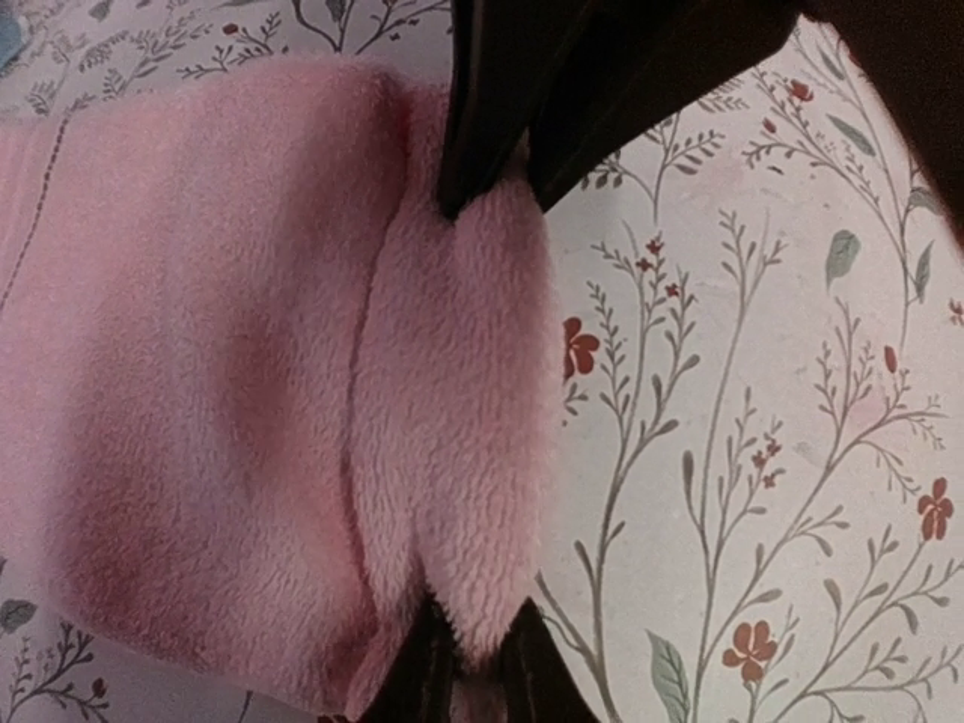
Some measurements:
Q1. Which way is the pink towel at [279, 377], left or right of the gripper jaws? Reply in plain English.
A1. To reach the pink towel at [279, 377], the hand has to go left.

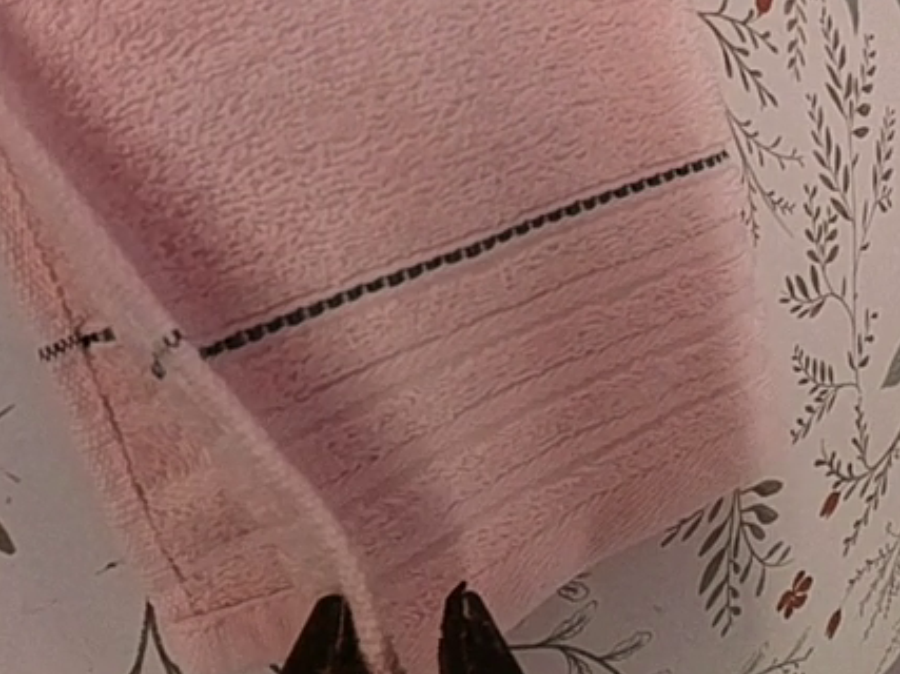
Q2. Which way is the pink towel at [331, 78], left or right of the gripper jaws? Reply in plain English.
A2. To reach the pink towel at [331, 78], the hand has to go left.

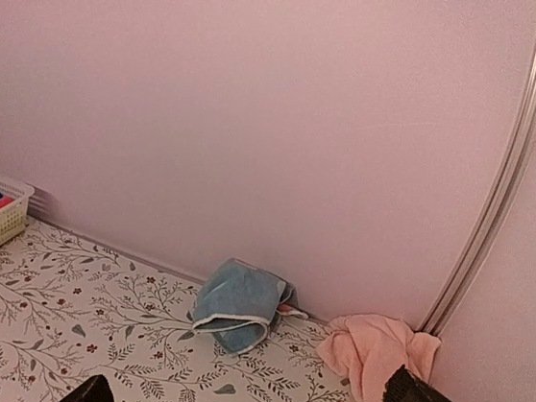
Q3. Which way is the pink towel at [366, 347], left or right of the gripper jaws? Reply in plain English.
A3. To reach the pink towel at [366, 347], the hand has to go right.

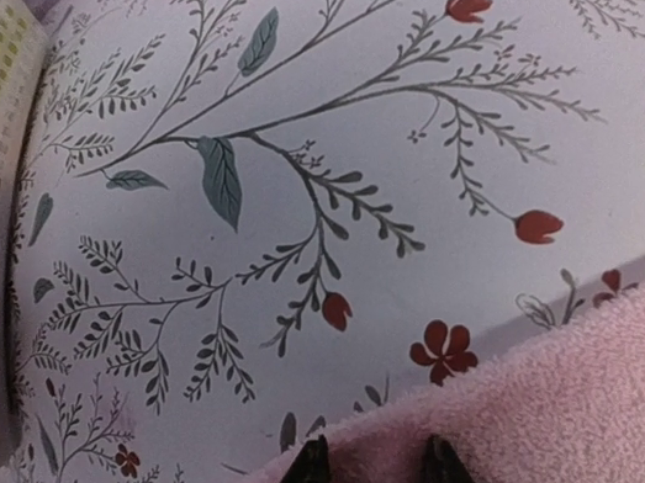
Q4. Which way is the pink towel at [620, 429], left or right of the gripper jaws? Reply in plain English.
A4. To reach the pink towel at [620, 429], the hand has to go right.

